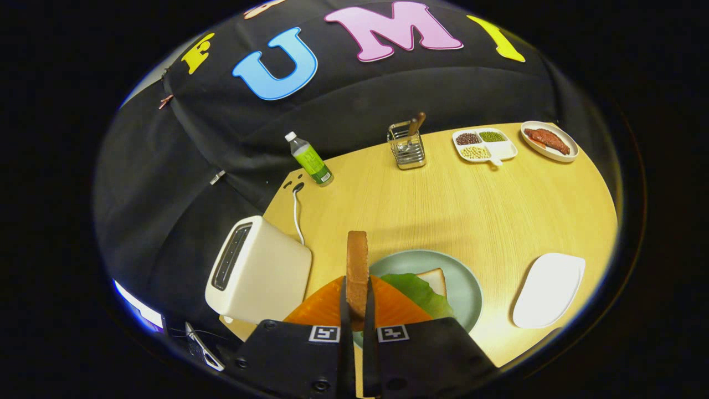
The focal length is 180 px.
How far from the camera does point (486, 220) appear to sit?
26.2 centimetres

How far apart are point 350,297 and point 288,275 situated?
0.227 m

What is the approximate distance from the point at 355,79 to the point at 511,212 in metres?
0.594

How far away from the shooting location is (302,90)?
0.488 meters

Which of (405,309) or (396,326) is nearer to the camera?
(396,326)

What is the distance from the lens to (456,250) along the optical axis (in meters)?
0.256

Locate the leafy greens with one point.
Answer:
(418, 291)

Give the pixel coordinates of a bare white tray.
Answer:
(548, 289)

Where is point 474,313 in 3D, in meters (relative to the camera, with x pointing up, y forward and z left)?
(-0.163, 0.164, -0.154)

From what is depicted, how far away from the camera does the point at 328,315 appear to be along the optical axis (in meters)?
0.083

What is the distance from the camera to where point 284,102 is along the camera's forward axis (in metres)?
0.529

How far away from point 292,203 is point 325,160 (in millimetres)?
265

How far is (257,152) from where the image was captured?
743mm

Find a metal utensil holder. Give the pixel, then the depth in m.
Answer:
(407, 146), 0.395 m

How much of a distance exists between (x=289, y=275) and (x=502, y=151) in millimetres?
559

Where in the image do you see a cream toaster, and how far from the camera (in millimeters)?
[257, 271], 230 millimeters

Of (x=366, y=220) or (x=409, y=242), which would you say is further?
(x=366, y=220)

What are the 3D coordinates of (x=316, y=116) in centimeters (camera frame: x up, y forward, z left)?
(38.5, 58.0, 16.0)

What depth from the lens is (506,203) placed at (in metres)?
0.258

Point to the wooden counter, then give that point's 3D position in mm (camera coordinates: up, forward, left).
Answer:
[443,204], at (5, 330, -165)

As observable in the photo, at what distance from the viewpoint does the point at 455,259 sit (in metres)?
0.224

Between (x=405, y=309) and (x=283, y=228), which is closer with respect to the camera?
(x=405, y=309)

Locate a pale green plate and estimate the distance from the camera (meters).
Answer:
(467, 282), 0.204 meters
